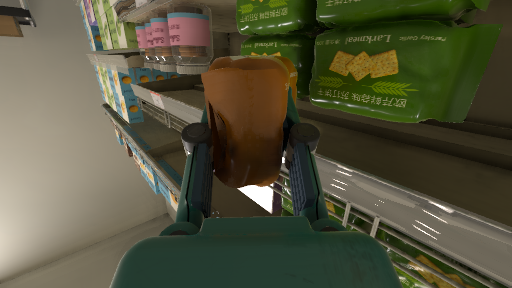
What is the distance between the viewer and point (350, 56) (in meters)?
0.161

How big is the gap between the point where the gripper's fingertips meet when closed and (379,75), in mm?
96

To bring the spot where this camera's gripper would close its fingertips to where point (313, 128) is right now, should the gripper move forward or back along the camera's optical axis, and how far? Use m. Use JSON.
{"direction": "back", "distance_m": 0.029}

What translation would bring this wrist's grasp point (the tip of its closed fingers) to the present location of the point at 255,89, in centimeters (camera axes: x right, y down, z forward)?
(0.4, -0.3, -4.3)

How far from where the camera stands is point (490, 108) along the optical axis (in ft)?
1.197

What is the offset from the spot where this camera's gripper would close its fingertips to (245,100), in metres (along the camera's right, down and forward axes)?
(-0.001, 0.001, -0.042)

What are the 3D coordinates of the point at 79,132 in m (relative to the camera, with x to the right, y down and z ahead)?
(-1.489, -0.097, 1.781)

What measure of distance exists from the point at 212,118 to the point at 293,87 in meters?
0.085

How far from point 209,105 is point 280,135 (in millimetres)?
37

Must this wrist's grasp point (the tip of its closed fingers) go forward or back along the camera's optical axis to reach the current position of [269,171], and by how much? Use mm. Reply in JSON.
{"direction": "back", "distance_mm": 25}

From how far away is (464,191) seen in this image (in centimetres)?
20.6

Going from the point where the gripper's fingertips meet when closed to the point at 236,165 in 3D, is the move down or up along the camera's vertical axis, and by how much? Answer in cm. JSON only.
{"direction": "down", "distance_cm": 3.1}

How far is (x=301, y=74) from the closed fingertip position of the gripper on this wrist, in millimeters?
113

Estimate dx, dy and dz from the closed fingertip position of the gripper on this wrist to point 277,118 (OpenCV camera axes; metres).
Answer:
(0.014, 0.008, -0.036)

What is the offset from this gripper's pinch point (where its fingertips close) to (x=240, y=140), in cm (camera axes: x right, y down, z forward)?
(-0.4, 1.9, -3.5)

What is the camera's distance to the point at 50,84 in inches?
62.34

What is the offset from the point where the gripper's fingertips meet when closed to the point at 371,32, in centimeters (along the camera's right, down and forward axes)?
(8.5, -5.8, 1.4)

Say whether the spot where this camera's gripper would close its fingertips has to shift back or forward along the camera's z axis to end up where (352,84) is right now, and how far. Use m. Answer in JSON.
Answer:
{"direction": "forward", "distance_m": 0.030}

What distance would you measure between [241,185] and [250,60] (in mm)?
62

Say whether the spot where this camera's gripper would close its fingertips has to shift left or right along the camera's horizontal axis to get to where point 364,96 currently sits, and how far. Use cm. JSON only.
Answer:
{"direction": "right", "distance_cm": 8.6}
